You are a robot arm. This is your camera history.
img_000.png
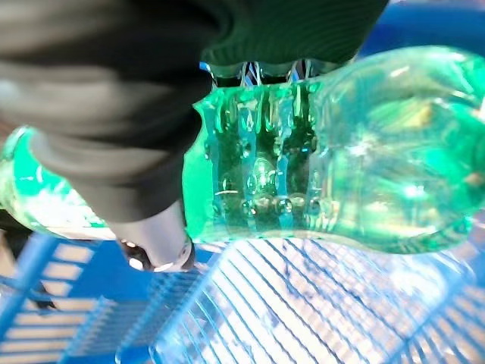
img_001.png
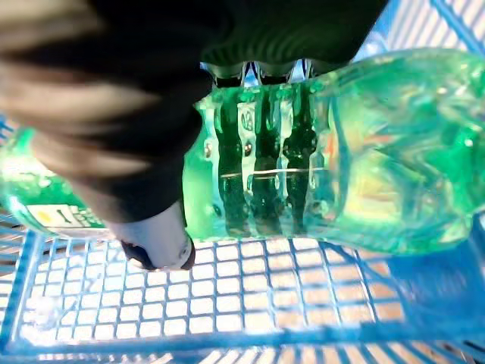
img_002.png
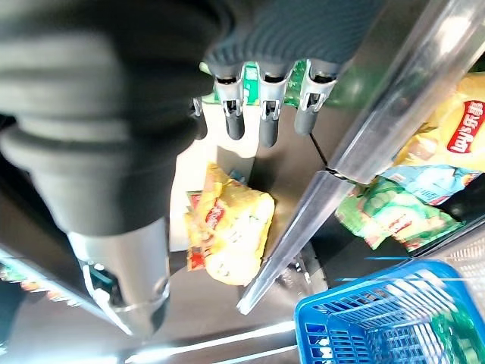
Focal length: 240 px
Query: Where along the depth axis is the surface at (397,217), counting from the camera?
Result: 589 millimetres.
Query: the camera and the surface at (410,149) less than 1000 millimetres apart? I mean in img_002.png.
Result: yes
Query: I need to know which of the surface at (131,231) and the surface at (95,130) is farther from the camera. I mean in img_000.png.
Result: The surface at (131,231) is more distant.
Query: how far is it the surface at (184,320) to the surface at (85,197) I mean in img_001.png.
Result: Looks like 181 millimetres.
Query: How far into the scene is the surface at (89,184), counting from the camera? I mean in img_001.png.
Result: 61 millimetres, roughly.
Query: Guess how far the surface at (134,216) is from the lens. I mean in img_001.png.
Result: It's about 71 millimetres away.
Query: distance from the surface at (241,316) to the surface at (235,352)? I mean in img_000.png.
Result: It's about 43 millimetres.
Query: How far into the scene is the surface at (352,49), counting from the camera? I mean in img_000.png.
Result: Estimated at 77 millimetres.
